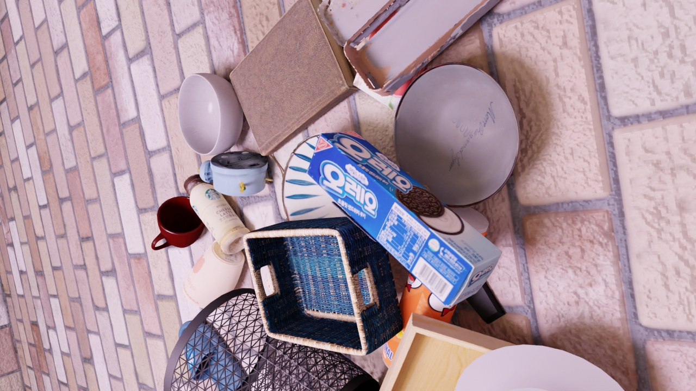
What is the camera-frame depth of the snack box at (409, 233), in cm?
52.0
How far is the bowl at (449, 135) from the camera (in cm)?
53.6
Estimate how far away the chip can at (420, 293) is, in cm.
57.9
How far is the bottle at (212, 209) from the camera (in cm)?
88.3
